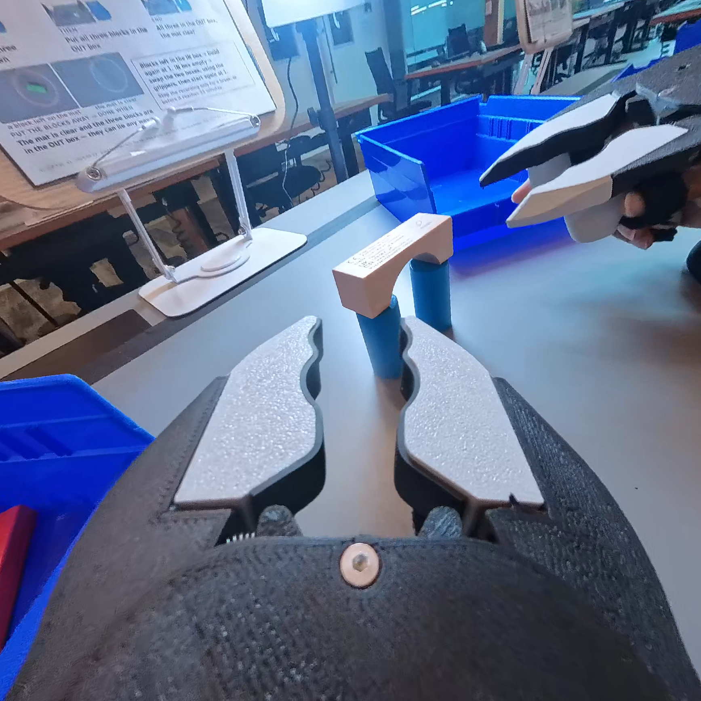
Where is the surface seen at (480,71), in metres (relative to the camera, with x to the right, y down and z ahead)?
(1.123, -2.397, 2.677)

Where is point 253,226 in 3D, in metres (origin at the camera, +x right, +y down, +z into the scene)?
(-0.470, -0.618, 1.608)

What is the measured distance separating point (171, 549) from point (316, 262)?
0.403 m

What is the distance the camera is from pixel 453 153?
54.6cm

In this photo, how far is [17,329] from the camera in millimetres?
2483

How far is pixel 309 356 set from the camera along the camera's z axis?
0.336 feet

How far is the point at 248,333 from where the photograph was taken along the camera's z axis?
34.3 centimetres

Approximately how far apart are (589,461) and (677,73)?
0.235m

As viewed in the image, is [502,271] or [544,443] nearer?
[544,443]

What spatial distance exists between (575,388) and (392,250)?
0.146 metres

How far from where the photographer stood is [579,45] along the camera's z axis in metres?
3.870

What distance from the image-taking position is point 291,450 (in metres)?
0.073

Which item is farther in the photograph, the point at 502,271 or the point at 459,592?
the point at 502,271

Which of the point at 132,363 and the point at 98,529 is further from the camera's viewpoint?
the point at 132,363

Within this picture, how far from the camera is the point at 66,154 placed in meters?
0.309

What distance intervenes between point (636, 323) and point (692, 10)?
2747mm

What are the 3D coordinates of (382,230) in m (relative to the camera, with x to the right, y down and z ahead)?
(0.047, -0.173, 0.459)

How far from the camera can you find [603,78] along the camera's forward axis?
110.4 centimetres

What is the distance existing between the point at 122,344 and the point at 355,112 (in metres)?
2.115

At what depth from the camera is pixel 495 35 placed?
150.84 inches

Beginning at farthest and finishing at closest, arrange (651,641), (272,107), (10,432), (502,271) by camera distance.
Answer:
(272,107) → (502,271) → (10,432) → (651,641)

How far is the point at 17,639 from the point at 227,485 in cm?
14.2

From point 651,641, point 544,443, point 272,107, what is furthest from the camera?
point 272,107
